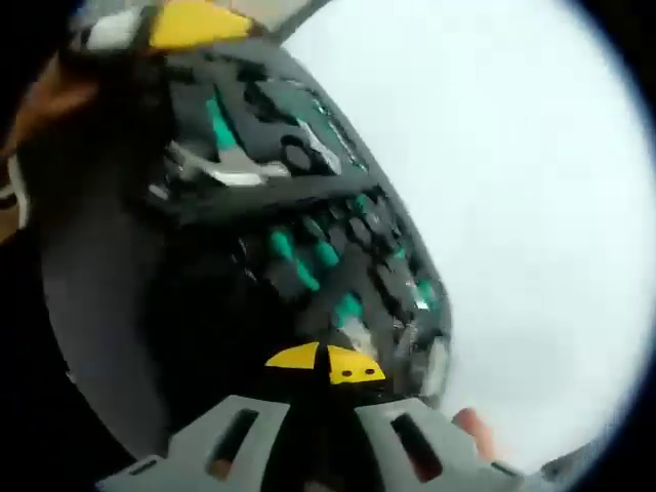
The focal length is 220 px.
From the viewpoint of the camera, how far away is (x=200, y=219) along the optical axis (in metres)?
0.114

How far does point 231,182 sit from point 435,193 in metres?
0.552

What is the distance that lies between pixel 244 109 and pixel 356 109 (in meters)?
0.508

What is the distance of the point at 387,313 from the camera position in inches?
9.00

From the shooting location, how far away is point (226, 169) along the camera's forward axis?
14.2 centimetres

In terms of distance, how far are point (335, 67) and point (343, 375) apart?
2.614ft

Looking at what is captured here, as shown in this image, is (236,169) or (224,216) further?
(236,169)

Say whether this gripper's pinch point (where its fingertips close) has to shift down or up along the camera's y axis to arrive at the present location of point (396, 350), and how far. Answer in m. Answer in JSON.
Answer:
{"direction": "down", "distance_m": 0.063}

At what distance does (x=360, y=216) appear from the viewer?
272 mm

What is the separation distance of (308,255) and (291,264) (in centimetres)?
2.1

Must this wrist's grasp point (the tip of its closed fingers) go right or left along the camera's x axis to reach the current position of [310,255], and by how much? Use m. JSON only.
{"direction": "left", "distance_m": 0.025}

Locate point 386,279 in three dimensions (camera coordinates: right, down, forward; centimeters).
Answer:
(7.4, 4.3, 25.7)

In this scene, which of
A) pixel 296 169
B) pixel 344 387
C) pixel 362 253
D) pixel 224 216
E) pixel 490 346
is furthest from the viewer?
pixel 490 346

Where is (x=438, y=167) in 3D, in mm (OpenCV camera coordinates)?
(306, -210, 511)

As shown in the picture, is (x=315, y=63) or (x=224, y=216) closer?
(x=224, y=216)

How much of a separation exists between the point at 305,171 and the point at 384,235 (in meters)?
0.151

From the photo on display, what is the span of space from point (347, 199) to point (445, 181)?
401mm

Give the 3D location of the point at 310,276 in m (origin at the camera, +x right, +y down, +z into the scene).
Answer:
(-0.013, 0.025, 0.167)

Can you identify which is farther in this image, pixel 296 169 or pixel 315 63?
pixel 315 63

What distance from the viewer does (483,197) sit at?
46.5 centimetres

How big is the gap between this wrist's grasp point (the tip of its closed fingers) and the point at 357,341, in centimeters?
5.8

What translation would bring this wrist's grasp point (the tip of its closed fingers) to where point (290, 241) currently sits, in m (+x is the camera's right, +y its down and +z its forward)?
(-0.039, -0.058, 0.039)

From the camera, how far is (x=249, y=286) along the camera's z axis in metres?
0.126

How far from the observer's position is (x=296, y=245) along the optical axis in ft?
0.558

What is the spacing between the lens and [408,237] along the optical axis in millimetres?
394

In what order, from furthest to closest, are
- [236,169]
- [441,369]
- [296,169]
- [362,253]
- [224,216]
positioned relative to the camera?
[441,369], [362,253], [296,169], [236,169], [224,216]

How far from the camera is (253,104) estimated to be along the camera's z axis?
19.9 centimetres
